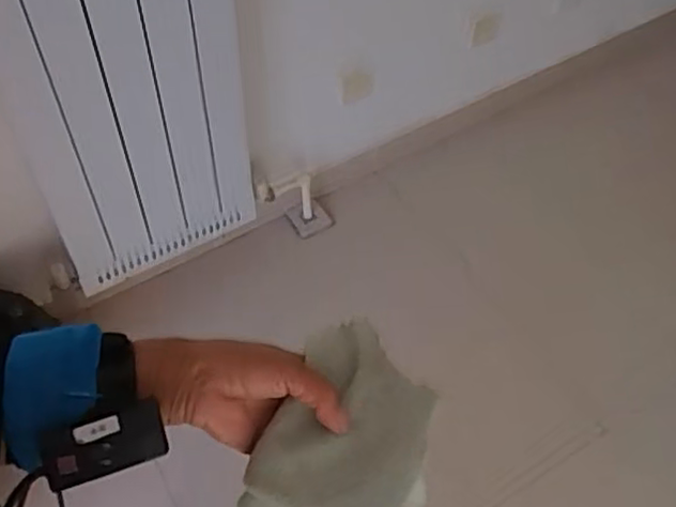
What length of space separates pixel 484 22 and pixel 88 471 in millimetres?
1324

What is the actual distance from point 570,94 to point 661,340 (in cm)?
65.6

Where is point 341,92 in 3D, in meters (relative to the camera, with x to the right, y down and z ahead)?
(0.006, -0.339, 1.458)

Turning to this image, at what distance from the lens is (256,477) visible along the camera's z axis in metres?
0.461

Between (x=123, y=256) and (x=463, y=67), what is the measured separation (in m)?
0.827

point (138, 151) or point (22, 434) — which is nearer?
point (22, 434)

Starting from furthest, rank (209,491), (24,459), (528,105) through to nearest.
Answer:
(528,105) > (209,491) > (24,459)

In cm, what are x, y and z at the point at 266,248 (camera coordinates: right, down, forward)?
(-17.5, -1.4, 169.5)

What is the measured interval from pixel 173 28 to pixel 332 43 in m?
0.314

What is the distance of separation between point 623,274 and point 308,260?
28.54 inches

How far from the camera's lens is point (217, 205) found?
4.765 feet

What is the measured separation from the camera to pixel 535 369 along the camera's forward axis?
1.747 metres

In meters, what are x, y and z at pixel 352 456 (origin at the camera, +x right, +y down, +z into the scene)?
(0.007, 0.129, 0.474)

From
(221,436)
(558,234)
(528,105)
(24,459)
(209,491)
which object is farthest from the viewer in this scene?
(528,105)

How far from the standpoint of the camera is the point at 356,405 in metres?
0.486

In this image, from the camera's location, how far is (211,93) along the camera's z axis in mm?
1408

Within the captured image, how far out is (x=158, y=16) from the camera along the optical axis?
1.267 metres

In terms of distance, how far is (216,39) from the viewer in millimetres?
1323

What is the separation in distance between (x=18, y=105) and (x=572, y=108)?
1.302m

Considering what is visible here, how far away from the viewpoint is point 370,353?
50.7 cm

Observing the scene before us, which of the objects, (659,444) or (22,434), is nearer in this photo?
(22,434)

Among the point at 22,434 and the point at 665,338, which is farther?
the point at 665,338

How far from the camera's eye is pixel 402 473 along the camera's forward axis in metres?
0.482
